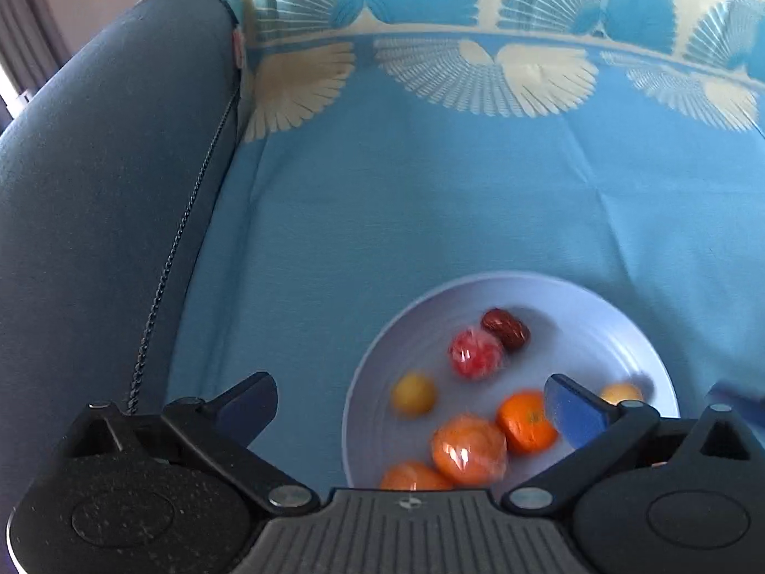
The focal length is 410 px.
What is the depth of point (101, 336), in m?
0.181
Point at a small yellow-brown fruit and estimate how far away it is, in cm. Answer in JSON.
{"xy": [414, 396], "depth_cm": 22.0}
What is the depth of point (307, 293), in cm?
27.1
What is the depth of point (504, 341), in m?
0.239
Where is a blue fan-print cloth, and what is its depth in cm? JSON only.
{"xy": [689, 179], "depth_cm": 32.8}
